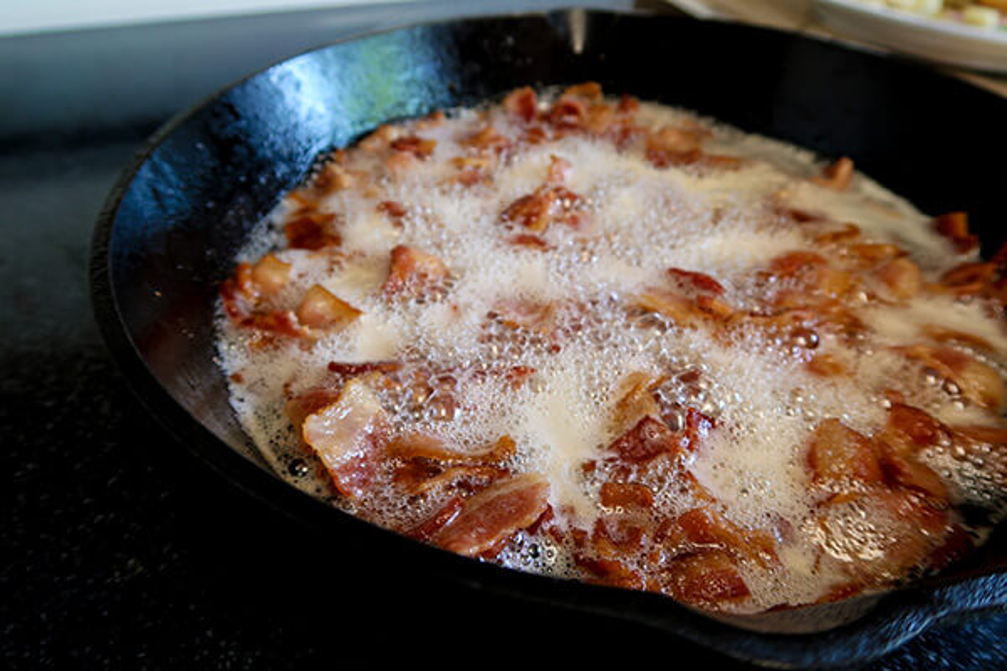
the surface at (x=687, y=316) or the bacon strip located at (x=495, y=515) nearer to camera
The bacon strip located at (x=495, y=515)
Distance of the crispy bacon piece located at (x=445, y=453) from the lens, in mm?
252 millimeters
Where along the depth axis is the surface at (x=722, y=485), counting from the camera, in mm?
250 millimeters
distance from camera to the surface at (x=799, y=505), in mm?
246 millimeters
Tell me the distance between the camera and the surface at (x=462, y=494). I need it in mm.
242 millimeters
